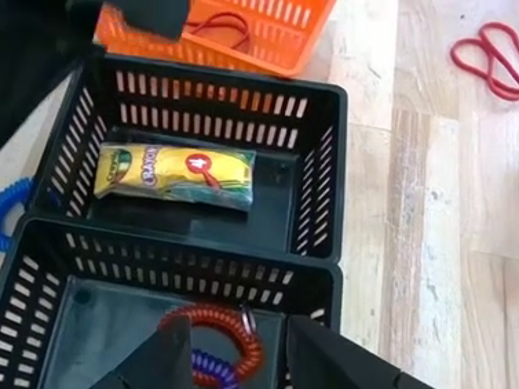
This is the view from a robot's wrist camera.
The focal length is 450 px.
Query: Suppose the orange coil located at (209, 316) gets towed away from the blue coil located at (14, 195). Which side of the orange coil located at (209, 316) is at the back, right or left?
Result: Left
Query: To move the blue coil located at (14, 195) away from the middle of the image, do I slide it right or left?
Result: Left
